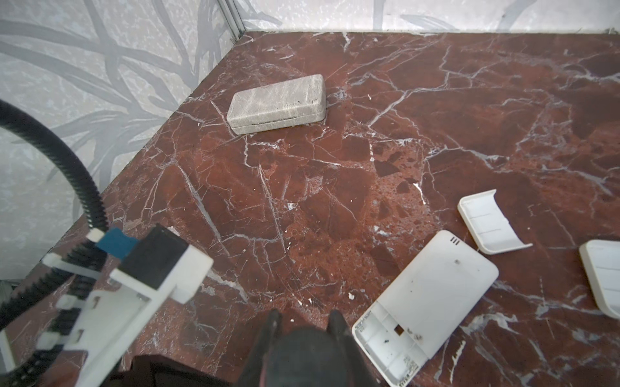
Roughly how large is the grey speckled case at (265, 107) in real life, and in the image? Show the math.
Real size ~ 16.2 cm
Opposite edges: (227, 115), (325, 96)
Apparent size = sqrt((325 - 227)**2 + (115 - 96)**2) = 100 px
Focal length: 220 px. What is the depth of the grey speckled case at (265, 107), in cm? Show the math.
Distance from the camera = focal length * real size / apparent size = 220 * 16.2 / 100 = 35.6 cm
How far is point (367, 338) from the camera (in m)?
0.195
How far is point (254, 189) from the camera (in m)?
0.318
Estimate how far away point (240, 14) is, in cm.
58.8
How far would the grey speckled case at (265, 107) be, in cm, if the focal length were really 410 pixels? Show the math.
Distance from the camera = focal length * real size / apparent size = 410 * 16.2 / 100 = 66.4 cm
